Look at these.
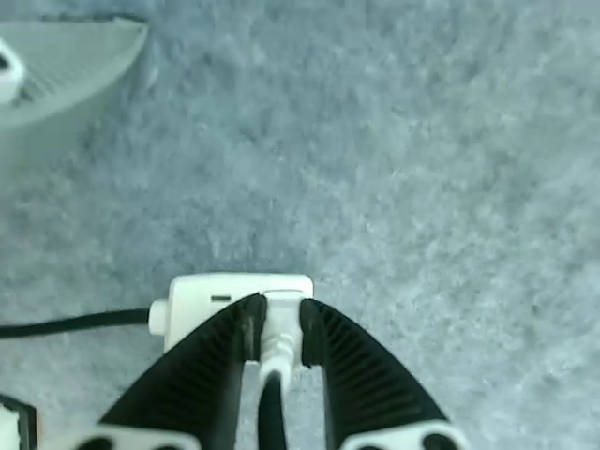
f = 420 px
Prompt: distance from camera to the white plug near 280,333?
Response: I'd say 112 mm.

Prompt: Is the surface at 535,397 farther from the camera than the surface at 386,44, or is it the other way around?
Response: Looks like the surface at 535,397.

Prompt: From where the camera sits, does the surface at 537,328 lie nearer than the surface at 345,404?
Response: no

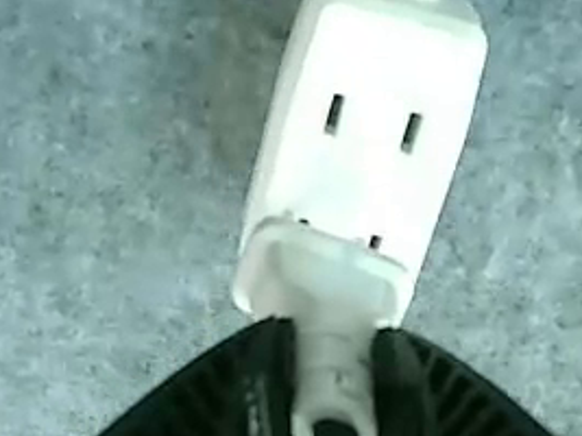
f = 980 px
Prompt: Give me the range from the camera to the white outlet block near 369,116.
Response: That's 130 mm.

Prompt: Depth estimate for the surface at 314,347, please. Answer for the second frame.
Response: Close to 127 mm.

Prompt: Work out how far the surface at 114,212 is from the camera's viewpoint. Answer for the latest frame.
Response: It's roughly 173 mm from the lens.

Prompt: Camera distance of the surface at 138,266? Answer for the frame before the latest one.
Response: I'd estimate 136 mm.

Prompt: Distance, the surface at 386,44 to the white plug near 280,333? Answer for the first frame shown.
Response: 77 mm

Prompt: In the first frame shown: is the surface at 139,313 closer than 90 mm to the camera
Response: no

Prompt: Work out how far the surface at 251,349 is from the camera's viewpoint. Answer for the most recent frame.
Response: Looks like 122 mm.

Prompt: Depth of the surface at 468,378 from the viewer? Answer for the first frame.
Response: 156 mm from the camera.

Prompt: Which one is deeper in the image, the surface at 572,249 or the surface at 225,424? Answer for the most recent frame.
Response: The surface at 572,249 is deeper.

